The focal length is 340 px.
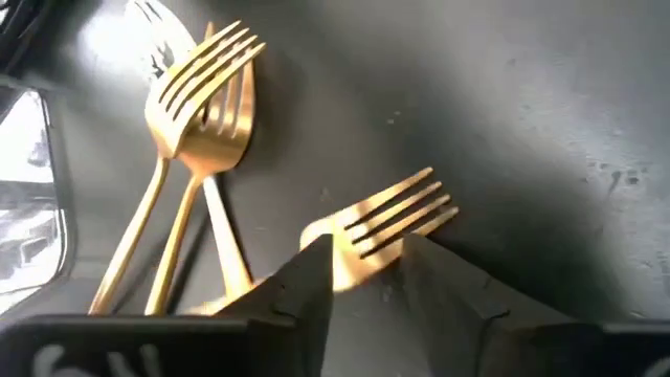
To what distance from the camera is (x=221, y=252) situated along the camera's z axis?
5.89 inches

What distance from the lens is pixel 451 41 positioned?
0.364 ft

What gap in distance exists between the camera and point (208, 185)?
15.5cm

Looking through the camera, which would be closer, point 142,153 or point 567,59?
point 567,59

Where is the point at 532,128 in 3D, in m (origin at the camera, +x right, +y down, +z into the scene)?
(0.057, -0.018, 0.098)

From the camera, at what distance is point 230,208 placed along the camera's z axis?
6.03 inches

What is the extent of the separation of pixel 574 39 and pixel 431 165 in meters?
0.05

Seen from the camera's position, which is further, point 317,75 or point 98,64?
point 98,64

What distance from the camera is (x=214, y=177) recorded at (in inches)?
6.11

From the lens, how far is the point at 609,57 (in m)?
0.09

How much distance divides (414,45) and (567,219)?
0.07 metres

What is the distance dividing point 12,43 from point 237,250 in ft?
0.87

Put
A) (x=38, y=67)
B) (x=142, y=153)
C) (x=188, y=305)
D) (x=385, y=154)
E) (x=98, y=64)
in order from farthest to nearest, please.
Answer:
(x=38, y=67)
(x=98, y=64)
(x=142, y=153)
(x=188, y=305)
(x=385, y=154)

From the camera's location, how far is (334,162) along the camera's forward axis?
0.13 meters

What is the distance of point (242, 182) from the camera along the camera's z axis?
0.15 metres

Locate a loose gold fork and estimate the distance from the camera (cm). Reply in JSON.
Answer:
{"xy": [393, 215], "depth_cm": 11.5}

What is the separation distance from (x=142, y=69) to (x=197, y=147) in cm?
9.5

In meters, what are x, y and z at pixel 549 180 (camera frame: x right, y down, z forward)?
(0.060, -0.003, 0.095)
